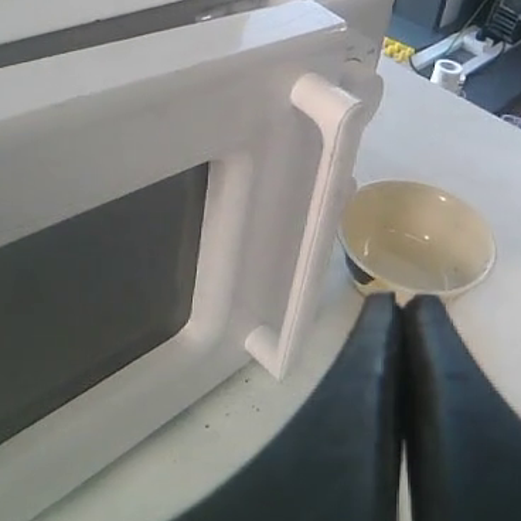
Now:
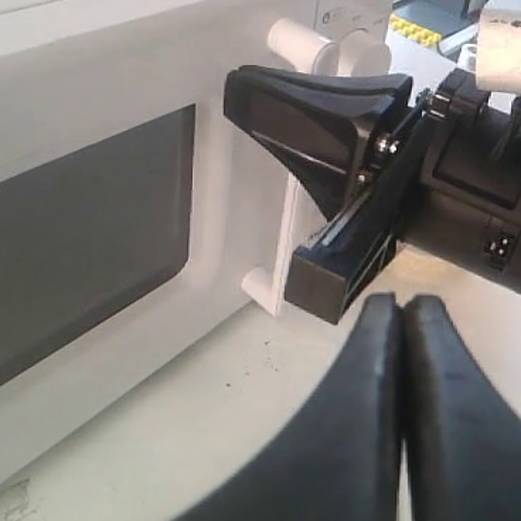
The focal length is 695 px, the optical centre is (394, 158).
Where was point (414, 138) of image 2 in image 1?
moved
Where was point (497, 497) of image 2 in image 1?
on the gripper
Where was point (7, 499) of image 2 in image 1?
out of view
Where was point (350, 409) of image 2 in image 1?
on the gripper
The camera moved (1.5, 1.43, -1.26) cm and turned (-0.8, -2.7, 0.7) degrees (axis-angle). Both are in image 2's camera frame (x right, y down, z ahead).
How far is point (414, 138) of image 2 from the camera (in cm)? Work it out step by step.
Same point in image 1: it moved, so can't triangulate
Depth ≈ 28.3 cm
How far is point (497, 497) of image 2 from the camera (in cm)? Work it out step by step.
Same point in image 1: it moves with the camera, so can't triangulate
Depth ≈ 6.3 cm
